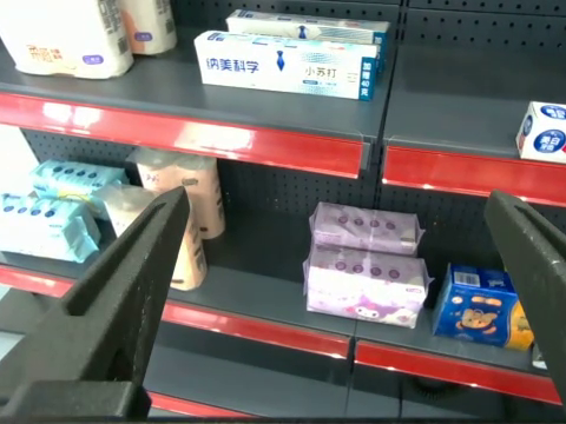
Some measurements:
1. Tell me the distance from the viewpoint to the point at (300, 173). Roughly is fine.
85 centimetres.
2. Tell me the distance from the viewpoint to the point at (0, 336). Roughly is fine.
137 centimetres.
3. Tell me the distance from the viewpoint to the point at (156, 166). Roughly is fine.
76 centimetres.
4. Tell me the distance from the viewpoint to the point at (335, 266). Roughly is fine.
66 centimetres.
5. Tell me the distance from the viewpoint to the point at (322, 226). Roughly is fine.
74 centimetres.
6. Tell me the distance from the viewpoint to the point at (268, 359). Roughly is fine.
102 centimetres.
